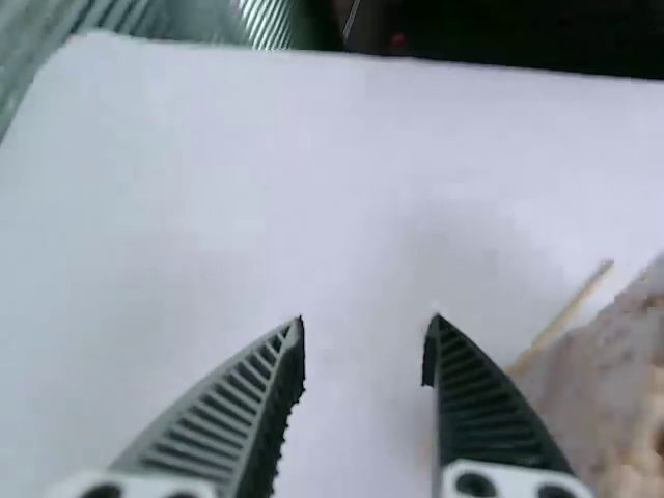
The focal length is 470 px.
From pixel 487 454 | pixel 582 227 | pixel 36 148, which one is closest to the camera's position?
pixel 487 454

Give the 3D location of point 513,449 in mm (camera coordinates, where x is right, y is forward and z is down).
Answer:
(32, 83, 35)

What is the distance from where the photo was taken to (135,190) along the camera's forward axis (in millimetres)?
412

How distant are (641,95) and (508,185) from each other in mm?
121

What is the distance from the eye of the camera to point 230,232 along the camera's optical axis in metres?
0.376

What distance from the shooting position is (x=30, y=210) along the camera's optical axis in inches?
16.87

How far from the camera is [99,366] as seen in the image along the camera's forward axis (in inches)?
13.97

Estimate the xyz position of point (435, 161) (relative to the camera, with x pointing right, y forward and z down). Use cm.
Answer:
(7.8, 36.1, -6.9)

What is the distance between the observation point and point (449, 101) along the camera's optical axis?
1.245 feet

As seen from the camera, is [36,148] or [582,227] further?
[36,148]

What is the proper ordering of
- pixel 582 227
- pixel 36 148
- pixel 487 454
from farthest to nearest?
pixel 36 148 > pixel 582 227 > pixel 487 454

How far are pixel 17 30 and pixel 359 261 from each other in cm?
46.2

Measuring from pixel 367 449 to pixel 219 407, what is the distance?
0.227 meters

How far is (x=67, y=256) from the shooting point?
400 mm

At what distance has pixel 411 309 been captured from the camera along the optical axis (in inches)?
12.75

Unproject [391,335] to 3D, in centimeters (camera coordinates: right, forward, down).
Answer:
(4.0, 32.0, 5.8)

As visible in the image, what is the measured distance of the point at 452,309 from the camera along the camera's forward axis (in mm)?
318

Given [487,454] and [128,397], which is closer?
[487,454]

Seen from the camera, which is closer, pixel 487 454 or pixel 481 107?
pixel 487 454

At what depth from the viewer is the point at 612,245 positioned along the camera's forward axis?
0.311 metres

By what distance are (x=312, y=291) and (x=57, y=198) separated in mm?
261

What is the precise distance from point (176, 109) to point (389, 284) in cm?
26.6

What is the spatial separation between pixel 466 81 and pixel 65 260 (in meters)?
0.366
